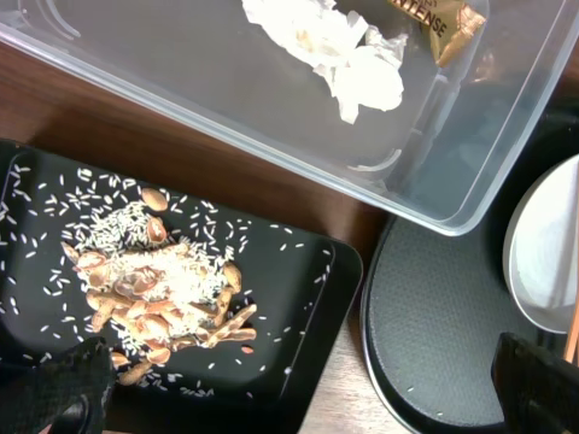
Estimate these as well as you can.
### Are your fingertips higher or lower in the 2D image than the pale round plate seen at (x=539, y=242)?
Lower

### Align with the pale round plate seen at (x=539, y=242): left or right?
Right

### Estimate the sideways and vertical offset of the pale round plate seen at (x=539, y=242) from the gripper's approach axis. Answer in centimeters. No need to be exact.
23 centimeters to the right / 12 centimeters down

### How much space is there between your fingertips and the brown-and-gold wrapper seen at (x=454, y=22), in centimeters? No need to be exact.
28 centimeters

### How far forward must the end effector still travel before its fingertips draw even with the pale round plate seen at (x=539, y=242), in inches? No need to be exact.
10 inches

